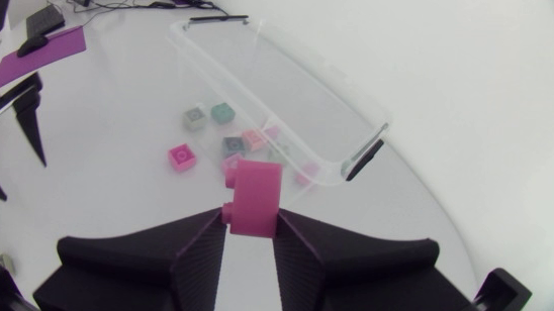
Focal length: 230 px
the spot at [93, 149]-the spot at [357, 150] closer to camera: The spot at [357, 150].
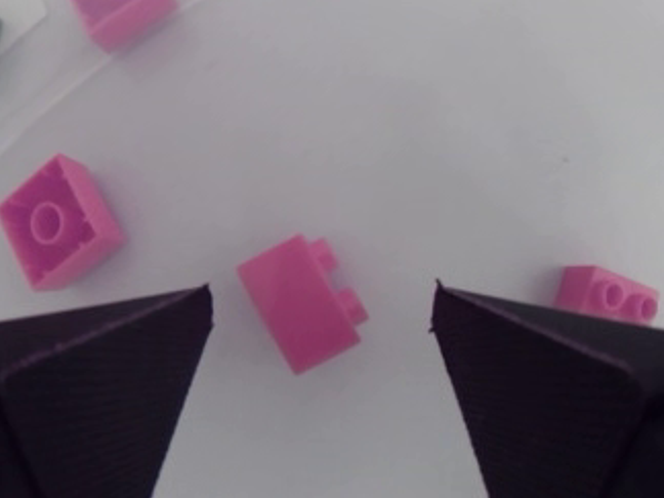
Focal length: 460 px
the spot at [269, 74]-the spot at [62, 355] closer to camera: The spot at [62, 355].
